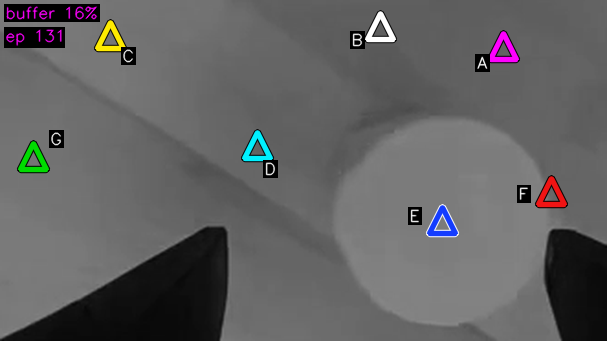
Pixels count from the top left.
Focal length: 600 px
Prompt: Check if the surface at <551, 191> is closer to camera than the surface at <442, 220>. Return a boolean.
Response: False

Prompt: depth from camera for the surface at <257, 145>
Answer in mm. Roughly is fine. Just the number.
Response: 193

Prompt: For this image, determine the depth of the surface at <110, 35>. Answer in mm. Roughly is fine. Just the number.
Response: 187

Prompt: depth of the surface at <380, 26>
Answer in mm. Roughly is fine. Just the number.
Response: 189

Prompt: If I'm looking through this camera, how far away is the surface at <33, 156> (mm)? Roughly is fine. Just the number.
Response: 191

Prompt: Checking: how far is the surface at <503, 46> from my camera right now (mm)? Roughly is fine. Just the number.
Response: 191

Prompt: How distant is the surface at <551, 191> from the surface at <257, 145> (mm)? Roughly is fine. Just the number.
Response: 101

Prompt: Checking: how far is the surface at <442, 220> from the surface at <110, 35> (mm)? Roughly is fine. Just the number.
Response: 119

